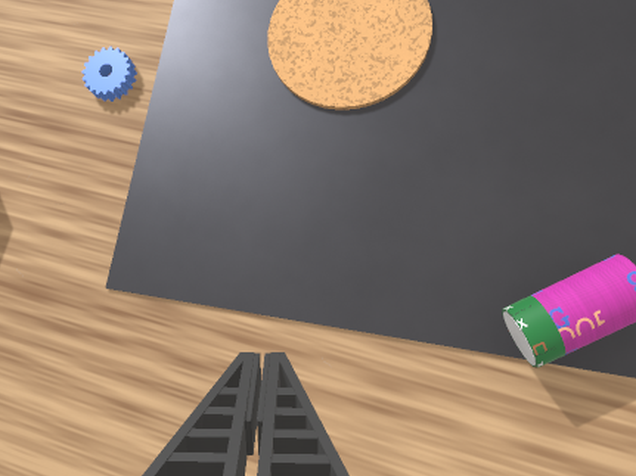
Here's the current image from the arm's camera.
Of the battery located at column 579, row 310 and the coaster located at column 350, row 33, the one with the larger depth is the coaster.
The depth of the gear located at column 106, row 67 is 39.9 cm.
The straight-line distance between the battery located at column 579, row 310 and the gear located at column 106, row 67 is 31.7 cm.
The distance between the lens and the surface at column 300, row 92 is 37.3 cm.
